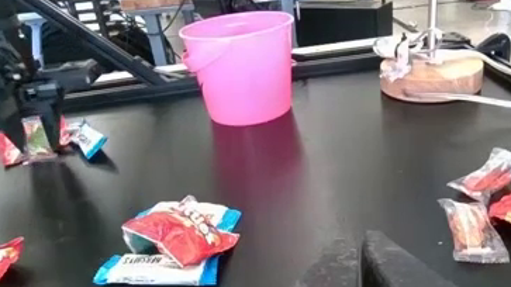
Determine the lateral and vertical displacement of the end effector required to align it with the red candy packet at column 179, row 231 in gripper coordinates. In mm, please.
109 mm to the left and 100 mm down.
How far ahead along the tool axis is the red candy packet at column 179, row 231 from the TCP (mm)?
212 mm.
